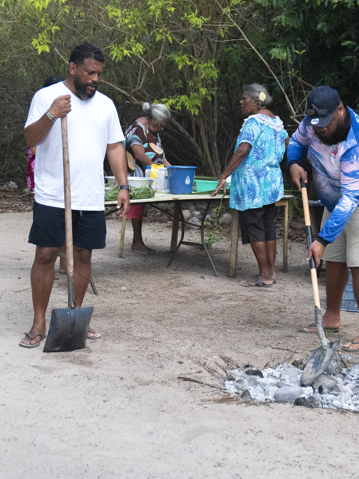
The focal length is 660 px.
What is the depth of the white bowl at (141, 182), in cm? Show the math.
Opposite edges: (127, 179), (154, 180)
True span ≈ 23.7 cm
Span in pixels = √((154 − 127)² + (180 − 179)²) = 27 px
Distance = focal length × true span / span in pixels = 660 × 23.7 / 27 = 579.3 cm
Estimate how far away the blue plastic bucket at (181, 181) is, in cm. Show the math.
Opposite edges: (166, 168), (197, 168)
True span ≈ 27.2 cm
Span in pixels = 197 − 166 = 31 px
Distance = focal length × true span / span in pixels = 660 × 27.2 / 31 = 579.1 cm
